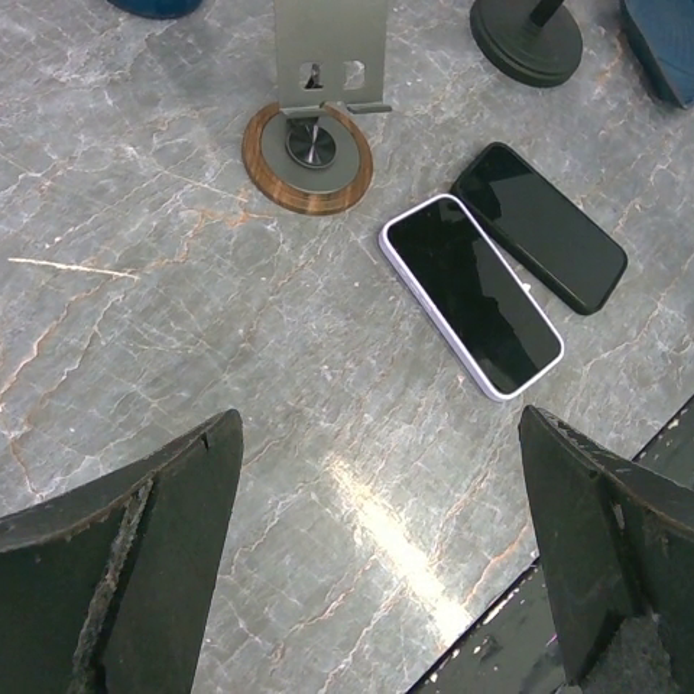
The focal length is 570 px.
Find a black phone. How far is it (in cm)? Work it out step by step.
Location: (521, 210)
Opposite edges: (469, 164), (612, 291)
Size in the image = sqrt((612 - 469)**2 + (291 - 164)**2) = 191 px
Actual size ~ 15.1 cm
Depth = focal length * actual size / size in the image = 570 * 15.1 / 191 = 45.1 cm
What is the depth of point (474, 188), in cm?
43.5
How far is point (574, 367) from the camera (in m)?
0.427
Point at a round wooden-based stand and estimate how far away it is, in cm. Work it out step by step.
Location: (328, 184)
Opposite edges: (243, 157), (373, 164)
Size in the image = sqrt((373 - 243)**2 + (164 - 157)**2) = 130 px
Actual size ~ 9.3 cm
Depth = focal length * actual size / size in the image = 570 * 9.3 / 130 = 40.8 cm
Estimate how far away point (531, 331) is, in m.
0.409
